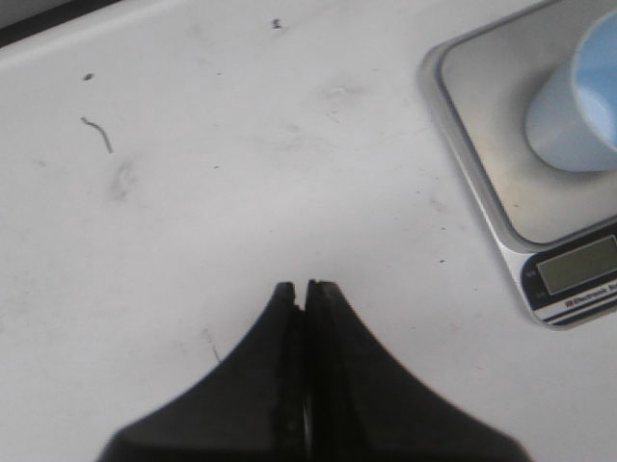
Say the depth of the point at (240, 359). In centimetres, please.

8.3cm

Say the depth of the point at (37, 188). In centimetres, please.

34.7cm

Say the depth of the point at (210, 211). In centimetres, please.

34.0cm

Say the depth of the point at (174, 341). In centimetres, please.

33.1cm

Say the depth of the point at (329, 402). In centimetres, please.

7.8cm

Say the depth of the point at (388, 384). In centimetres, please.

7.4cm

